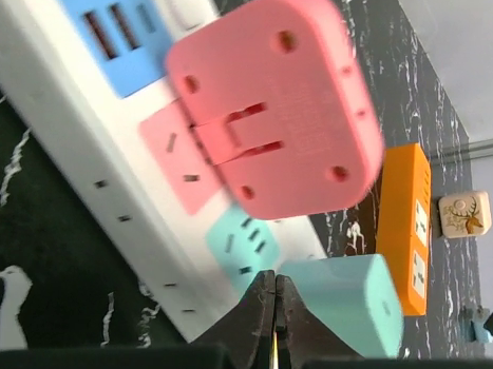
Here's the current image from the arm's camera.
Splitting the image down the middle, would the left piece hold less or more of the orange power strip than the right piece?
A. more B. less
B
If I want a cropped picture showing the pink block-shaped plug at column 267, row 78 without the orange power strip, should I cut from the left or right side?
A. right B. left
A
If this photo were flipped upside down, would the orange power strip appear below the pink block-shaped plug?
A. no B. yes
A
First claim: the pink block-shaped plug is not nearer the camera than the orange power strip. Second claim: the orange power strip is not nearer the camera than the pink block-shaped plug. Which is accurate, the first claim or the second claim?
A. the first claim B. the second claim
B
